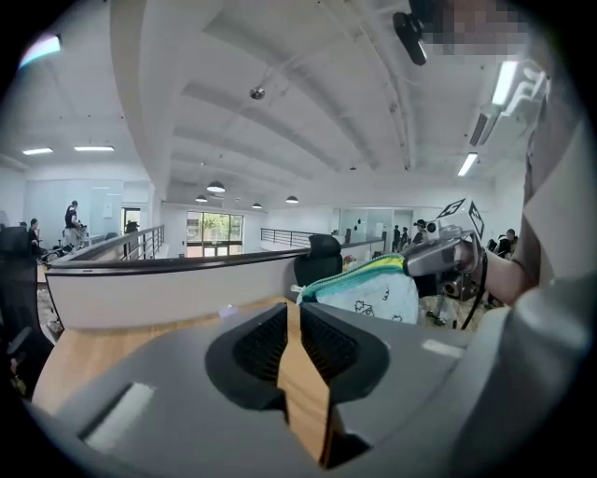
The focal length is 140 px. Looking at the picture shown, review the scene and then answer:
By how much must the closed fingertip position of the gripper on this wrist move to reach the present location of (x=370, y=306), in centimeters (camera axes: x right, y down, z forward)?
(8.9, 3.7, 4.8)

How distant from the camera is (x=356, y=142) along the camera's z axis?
3230mm

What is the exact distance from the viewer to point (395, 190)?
430.5 cm

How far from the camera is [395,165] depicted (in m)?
4.174

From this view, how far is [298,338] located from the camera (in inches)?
20.33

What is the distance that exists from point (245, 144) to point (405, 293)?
5099 millimetres

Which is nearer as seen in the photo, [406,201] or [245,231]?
[406,201]

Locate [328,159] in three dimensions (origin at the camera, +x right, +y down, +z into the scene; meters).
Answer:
(1.246, -2.872, 4.765)

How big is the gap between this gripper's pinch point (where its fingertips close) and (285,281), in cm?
89.6

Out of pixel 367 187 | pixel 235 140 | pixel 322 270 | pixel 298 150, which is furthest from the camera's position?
pixel 367 187

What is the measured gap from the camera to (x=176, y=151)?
134.91 inches

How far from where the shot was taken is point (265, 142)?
382.7cm

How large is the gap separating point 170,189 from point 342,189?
7.610 m

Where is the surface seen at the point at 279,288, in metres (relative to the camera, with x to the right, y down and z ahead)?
(-0.108, 0.359, 0.924)

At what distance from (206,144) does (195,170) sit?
1873 millimetres

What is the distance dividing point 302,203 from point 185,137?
17.195 feet

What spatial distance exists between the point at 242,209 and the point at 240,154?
287.4 cm

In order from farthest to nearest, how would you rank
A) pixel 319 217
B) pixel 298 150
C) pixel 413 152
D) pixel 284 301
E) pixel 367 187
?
pixel 319 217 → pixel 367 187 → pixel 298 150 → pixel 413 152 → pixel 284 301

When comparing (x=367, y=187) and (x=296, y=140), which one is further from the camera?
(x=367, y=187)

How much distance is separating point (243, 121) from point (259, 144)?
1.120 m

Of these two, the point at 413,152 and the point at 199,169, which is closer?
the point at 413,152

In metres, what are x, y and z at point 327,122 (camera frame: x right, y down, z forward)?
(0.801, -2.793, 2.854)

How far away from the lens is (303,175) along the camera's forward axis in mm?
6015

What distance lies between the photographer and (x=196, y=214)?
5743mm

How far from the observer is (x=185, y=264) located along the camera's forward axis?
1.794ft

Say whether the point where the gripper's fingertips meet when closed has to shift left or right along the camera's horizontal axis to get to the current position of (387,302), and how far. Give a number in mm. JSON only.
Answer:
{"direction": "right", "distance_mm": 112}

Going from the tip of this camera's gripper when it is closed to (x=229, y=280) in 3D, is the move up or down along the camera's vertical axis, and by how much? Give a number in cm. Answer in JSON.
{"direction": "down", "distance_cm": 17.7}
